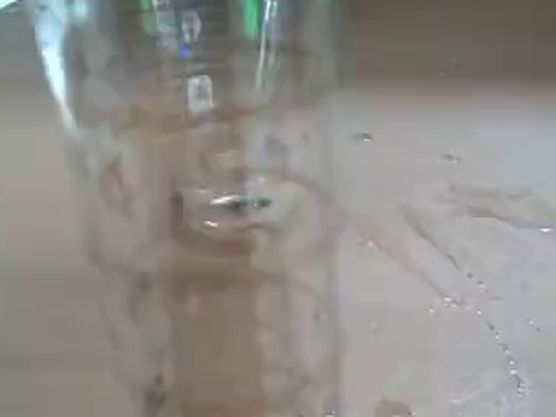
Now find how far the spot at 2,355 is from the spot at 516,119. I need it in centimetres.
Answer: 34.6 centimetres
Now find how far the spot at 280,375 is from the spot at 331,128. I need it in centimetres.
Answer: 25.2 centimetres
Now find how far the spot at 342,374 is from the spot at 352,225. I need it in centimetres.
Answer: 11.2 centimetres
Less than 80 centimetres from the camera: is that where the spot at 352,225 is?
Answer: yes
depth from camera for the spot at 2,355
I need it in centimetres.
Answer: 27.4 centimetres
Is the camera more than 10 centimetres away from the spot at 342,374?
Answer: yes
